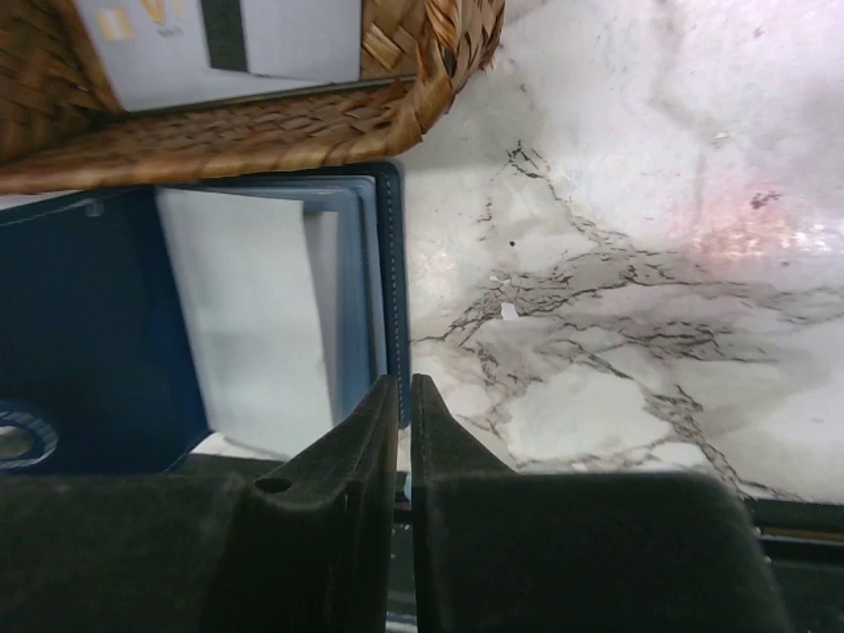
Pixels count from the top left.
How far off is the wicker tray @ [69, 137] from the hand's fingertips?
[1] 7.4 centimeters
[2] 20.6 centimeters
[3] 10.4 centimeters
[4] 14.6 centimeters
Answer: [4] 14.6 centimeters
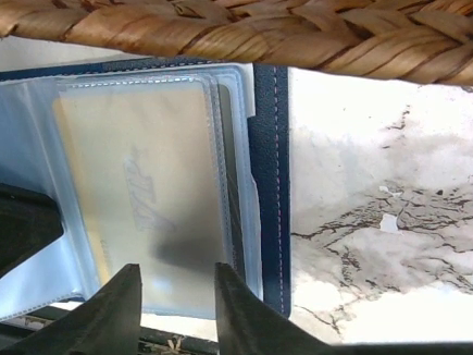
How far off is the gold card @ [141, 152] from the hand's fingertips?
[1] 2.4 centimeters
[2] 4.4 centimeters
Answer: [2] 4.4 centimeters
